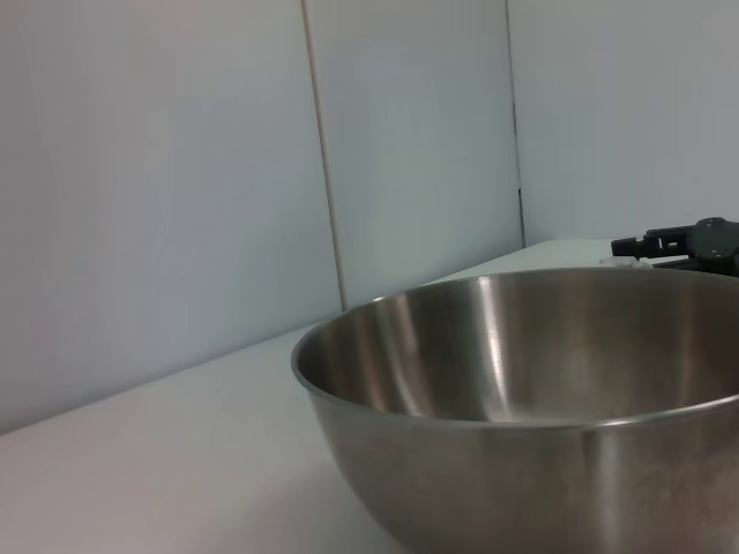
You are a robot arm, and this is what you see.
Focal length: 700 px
Q: Between the spot at (733,421) and the spot at (104,464), what's closest to the camera?
(A) the spot at (733,421)
(B) the spot at (104,464)
A: (A)
Q: which one closer to camera, the bowl at pixel (520,394) or the spot at (288,418)?
(A) the spot at (288,418)
(B) the bowl at pixel (520,394)
A: (B)
Q: Less than 20 centimetres from the camera: is that where the spot at (161,148) is?
(A) Yes
(B) No
A: (B)
Q: At what distance from the camera does the spot at (283,148) appear?
(A) 70.3 centimetres
(B) 33.4 centimetres
(C) 48.5 centimetres
(D) 101.9 centimetres
A: (A)
Q: Can you tell how far the spot at (398,252) is from the camera?
(A) 84.0 centimetres
(B) 43.2 centimetres
A: (A)
Q: Give an estimate of the distance between the spot at (733,421) and the bowl at pixel (520,394).
(A) 4.8 centimetres
(B) 19.1 centimetres
(C) 38.0 centimetres
(D) 9.5 centimetres
A: (B)
Q: how far away is the spot at (536,286) from the camera in this shot
(A) 21.3 centimetres
(B) 80.5 centimetres
(C) 156.6 centimetres
(D) 41.4 centimetres
A: (D)
